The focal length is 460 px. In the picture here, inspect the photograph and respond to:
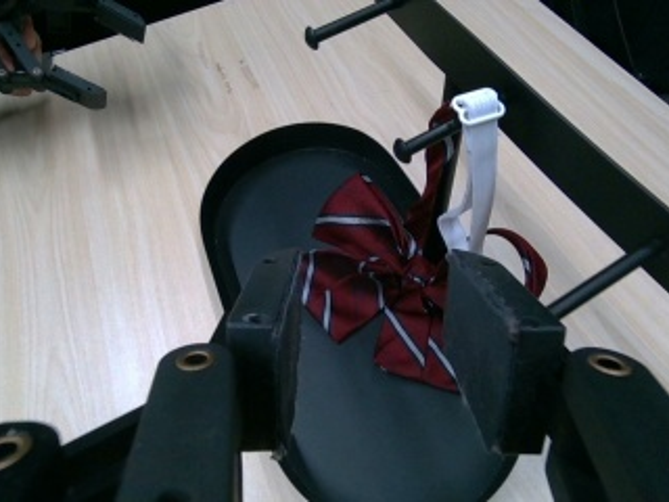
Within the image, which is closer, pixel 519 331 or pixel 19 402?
pixel 519 331

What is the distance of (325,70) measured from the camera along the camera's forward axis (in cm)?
44.8

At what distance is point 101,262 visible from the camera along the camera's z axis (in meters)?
0.355

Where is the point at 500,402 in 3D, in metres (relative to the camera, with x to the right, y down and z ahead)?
(0.027, 0.025, 0.075)

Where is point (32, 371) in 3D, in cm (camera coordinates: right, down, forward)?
(-21.1, 8.4, 31.3)

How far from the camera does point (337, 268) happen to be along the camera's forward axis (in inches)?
11.93

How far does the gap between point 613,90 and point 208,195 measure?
36.4cm

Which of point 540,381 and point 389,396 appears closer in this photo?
point 540,381

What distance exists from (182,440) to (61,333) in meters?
0.330

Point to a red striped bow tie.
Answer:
(379, 283)

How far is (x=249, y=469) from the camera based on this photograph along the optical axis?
0.270 m

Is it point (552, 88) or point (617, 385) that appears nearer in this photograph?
point (617, 385)

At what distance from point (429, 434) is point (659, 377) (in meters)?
0.146

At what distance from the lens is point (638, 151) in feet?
1.206

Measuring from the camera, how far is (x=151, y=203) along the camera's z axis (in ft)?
1.249

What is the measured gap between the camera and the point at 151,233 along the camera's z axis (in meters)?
0.365

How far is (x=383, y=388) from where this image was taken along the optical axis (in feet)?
0.939

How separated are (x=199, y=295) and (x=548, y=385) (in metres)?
0.293
